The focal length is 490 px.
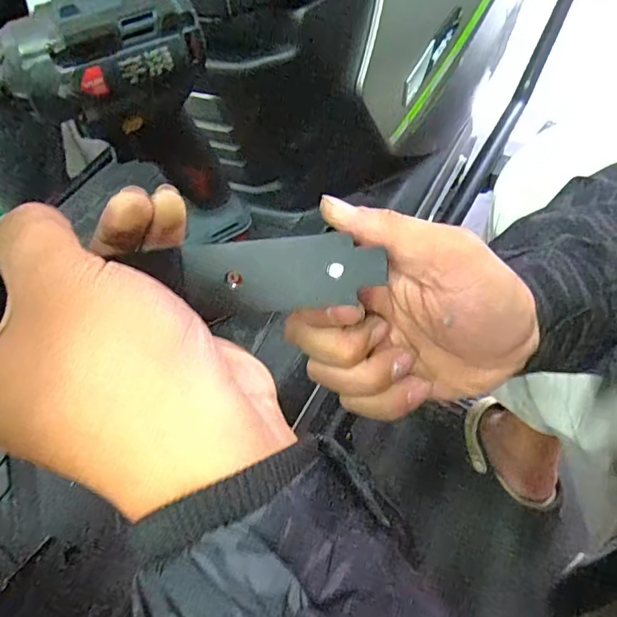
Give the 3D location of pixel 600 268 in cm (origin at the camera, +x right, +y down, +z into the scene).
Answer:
(15.7, -2.1, 26.5)

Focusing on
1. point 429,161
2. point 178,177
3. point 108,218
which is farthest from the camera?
point 429,161

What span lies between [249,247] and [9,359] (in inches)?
3.77

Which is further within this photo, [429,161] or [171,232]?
[429,161]

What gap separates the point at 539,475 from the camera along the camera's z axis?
0.689m

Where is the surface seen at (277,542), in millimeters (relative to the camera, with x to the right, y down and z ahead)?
(-8, 58, 122)

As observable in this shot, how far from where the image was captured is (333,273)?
20.6 cm

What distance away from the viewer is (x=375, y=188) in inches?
22.03

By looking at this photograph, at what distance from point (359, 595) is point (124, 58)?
289 millimetres

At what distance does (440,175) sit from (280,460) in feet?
1.745

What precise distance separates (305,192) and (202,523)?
459 mm

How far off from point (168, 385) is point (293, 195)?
0.433 metres

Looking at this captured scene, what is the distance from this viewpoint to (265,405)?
0.537 feet

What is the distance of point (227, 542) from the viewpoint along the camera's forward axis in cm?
11.9

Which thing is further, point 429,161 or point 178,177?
point 429,161

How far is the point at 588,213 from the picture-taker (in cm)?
27.6

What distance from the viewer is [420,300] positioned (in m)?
0.234

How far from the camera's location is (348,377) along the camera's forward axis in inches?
9.30

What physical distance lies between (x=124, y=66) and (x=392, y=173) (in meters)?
0.338

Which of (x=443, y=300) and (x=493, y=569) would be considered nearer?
(x=443, y=300)

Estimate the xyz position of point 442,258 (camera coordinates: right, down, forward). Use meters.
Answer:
(0.060, -0.022, 0.219)

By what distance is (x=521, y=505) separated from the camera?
0.708m

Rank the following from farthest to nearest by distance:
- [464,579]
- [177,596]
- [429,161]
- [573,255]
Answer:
1. [464,579]
2. [429,161]
3. [573,255]
4. [177,596]
